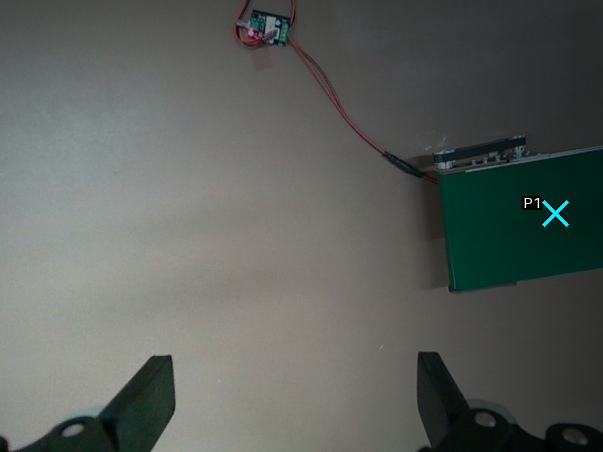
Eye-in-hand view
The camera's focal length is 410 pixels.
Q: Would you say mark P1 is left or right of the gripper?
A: right
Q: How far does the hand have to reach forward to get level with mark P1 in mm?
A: 332 mm
